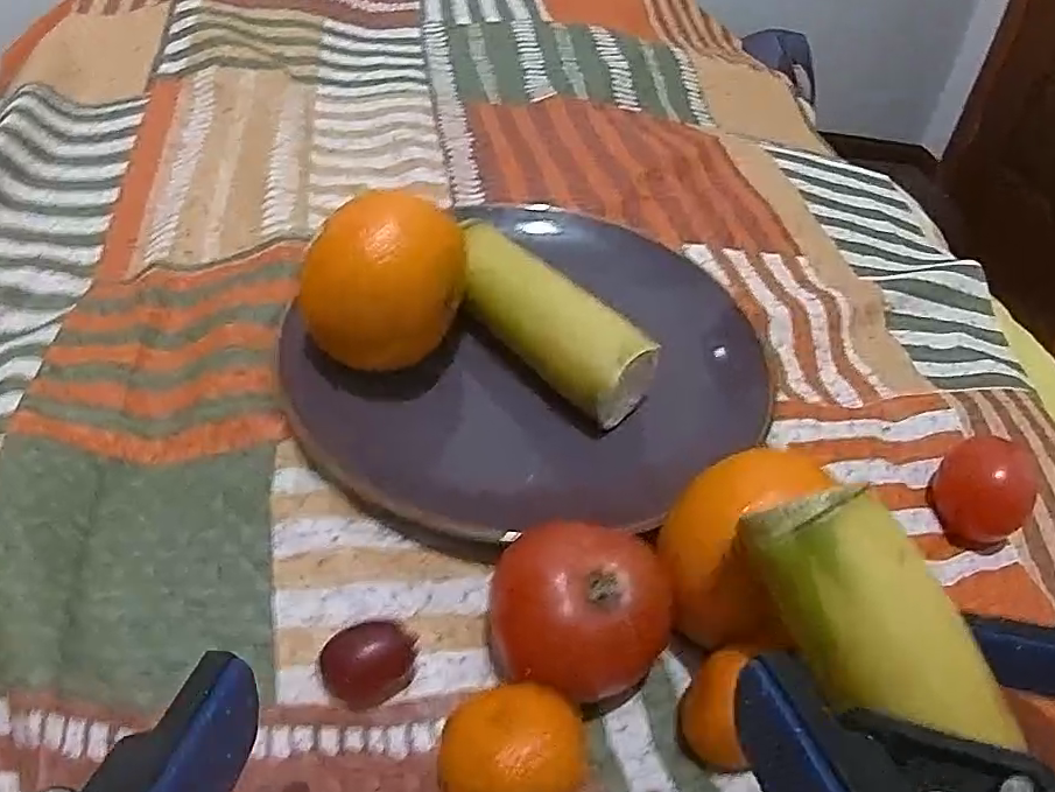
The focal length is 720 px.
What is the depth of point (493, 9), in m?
0.514
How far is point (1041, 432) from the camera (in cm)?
30.0
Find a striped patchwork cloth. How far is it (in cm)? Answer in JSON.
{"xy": [7, 462], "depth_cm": 21.1}
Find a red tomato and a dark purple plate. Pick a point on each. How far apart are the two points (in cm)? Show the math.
Red tomato: pixel (577, 594), depth ≈ 17.5 cm
Dark purple plate: pixel (461, 441), depth ≈ 25.4 cm
Offset in the image plane ≈ 5.2 cm
Depth offset = 25.4 - 17.5 = 7.9 cm
Straight-line distance = √(offset in the image plane² + depth offset²) = √(5.2² + 7.9²) = 9.5 cm
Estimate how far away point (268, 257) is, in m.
0.301
